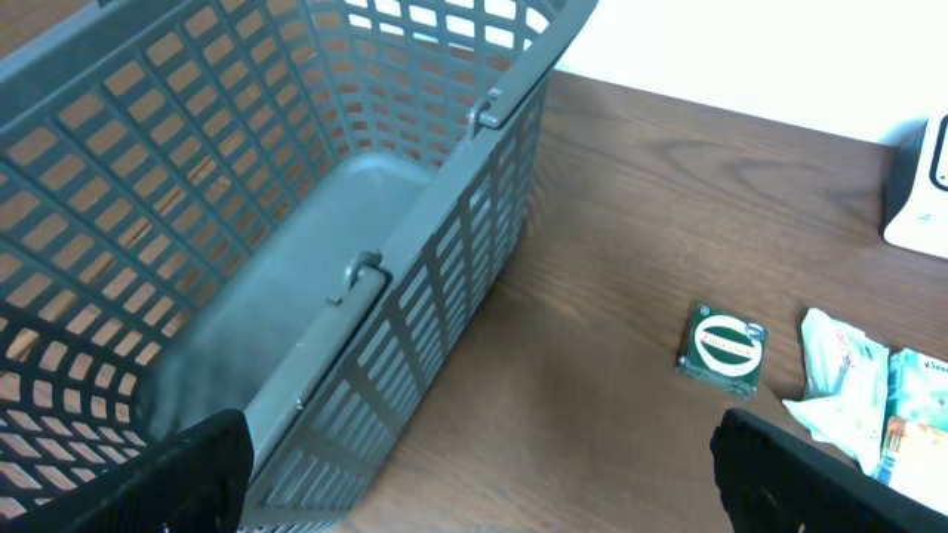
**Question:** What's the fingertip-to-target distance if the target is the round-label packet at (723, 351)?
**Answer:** About 15.3 inches

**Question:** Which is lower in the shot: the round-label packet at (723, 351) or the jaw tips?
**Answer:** The jaw tips

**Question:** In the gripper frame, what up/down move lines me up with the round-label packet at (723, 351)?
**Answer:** Down: 6.9 inches

